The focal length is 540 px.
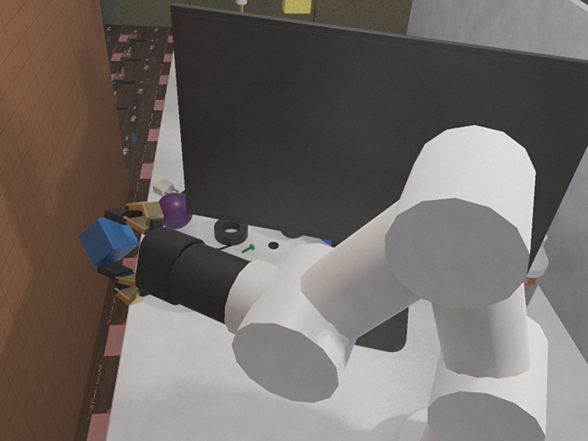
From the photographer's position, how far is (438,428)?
535mm

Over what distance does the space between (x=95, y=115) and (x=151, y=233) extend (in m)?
1.173

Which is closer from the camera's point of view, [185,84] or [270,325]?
[270,325]

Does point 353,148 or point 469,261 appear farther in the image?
point 353,148

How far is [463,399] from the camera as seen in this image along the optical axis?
49.7cm

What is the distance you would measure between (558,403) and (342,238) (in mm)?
379

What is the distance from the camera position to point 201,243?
598 mm

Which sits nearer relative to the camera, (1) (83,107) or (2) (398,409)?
(2) (398,409)

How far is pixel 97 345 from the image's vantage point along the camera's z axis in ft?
5.170

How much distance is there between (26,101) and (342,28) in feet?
2.454

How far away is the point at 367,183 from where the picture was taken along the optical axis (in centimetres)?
72.6

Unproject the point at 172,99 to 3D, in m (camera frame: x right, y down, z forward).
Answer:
(-0.311, -0.309, 1.384)

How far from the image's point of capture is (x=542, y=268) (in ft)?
2.676

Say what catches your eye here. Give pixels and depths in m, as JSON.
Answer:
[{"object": "monitor", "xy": [354, 121], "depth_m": 0.675}, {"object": "ball", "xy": [174, 210], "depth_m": 0.948}, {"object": "plug", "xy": [164, 187], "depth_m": 1.058}]

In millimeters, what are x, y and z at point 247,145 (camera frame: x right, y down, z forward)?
(-63, -101, 731)

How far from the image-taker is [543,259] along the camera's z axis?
2.677 feet

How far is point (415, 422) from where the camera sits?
68.0cm

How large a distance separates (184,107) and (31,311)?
0.626 m
